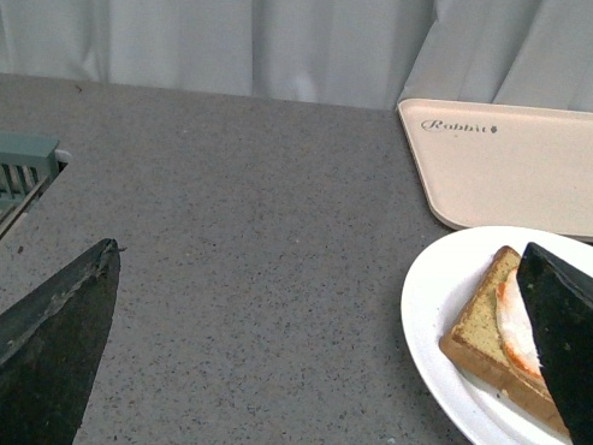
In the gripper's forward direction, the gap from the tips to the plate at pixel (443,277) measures 20 cm.
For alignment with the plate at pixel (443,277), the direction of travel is right.
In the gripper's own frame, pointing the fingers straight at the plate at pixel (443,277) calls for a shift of 13 cm right and 19 cm down.
